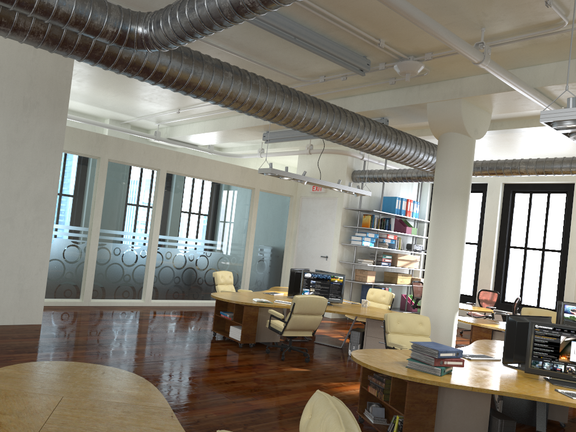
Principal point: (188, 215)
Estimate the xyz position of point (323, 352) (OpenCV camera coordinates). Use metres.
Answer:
(2.24, 2.28, 8.30)

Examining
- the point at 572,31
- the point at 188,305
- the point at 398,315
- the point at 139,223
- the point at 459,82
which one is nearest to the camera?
the point at 572,31

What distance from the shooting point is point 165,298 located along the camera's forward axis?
1137cm

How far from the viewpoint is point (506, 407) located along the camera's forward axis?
5819 millimetres

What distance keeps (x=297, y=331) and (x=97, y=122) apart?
7.17 m

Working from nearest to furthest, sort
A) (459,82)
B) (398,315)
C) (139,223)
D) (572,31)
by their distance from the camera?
(572,31) < (398,315) < (459,82) < (139,223)

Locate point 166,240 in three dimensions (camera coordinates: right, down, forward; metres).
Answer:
(-0.49, 0.55, 11.31)

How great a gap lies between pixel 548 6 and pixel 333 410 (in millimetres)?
4851

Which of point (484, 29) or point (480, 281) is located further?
point (480, 281)

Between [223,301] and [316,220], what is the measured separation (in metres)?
5.38

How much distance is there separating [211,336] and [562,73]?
20.5 feet

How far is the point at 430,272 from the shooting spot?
7614 millimetres

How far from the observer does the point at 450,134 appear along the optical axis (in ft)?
24.9

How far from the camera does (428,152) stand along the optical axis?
855 cm

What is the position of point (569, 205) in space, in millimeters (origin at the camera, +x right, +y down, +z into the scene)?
(9153, -263, 11979)

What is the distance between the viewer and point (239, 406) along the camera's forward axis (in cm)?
521

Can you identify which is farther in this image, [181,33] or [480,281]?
[480,281]

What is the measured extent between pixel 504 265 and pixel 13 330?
12194mm

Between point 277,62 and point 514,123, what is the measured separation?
4898mm

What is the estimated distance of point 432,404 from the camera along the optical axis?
14.4 ft

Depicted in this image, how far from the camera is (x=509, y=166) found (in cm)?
919

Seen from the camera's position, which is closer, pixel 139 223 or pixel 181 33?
pixel 181 33

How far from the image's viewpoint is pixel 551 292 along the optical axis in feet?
56.9
